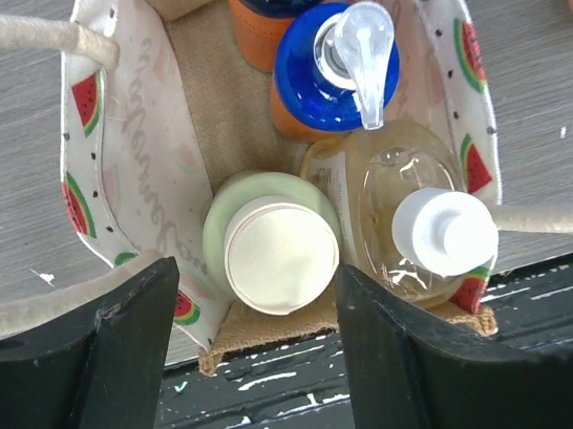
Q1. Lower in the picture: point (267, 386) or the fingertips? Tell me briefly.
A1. In the picture, point (267, 386) appears lower than the fingertips.

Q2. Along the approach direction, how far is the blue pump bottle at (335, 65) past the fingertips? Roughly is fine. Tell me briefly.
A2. 6 cm or so.

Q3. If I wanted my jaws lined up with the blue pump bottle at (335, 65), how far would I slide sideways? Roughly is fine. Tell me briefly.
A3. 3 cm right, more or less.

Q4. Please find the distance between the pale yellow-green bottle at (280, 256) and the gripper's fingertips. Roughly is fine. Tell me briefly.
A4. My estimate: 2 cm.

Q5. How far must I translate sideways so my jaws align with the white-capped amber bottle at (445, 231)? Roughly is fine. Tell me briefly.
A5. 6 cm right or so.

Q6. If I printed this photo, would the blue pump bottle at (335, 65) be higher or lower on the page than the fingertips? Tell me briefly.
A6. In the photo, the blue pump bottle at (335, 65) appears higher than the fingertips.

